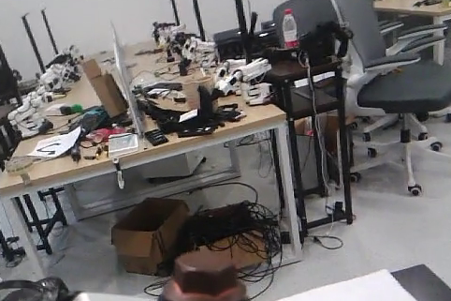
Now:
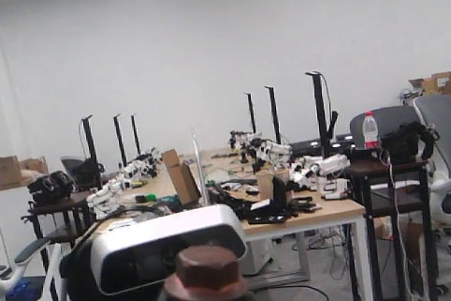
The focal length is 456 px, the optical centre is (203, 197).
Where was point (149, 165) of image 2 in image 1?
[69, 68]
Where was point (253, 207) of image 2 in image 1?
[181, 119]
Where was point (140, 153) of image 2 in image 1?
[58, 53]
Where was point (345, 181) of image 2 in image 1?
[268, 85]
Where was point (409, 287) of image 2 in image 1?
[326, 177]
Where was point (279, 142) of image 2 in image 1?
[203, 39]
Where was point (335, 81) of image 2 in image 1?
out of view
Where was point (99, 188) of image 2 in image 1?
[19, 100]
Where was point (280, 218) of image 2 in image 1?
[207, 129]
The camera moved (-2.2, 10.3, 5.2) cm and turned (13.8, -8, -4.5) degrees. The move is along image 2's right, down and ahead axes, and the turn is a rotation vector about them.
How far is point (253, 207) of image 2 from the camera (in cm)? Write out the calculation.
In image 1: (181, 119)
Lens distortion: small
Without the rotation = (181, 119) rotated by (-13.8, 8, 4.5) degrees = (247, 231)
Disparity in y = 231 - 207 = 24 px
Pixels from centre = 231 - 197 = 34 px
Depth = (focal length · move down - pixels from centre · move ahead) / disparity = (456 · 10.3 - 34 · 5.2) / 24 = (4696.8 - 176.8) / 24 = 4520 / 24 = 188.3 cm
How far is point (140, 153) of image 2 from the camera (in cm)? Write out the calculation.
In image 1: (58, 53)
Lens distortion: small
Without the rotation = (58, 53) rotated by (-13.8, 8, 4.5) degrees = (137, 162)
Disparity in y = 162 - 153 = 9 px, too small to triangulate
Depth ≈ 464.2 cm
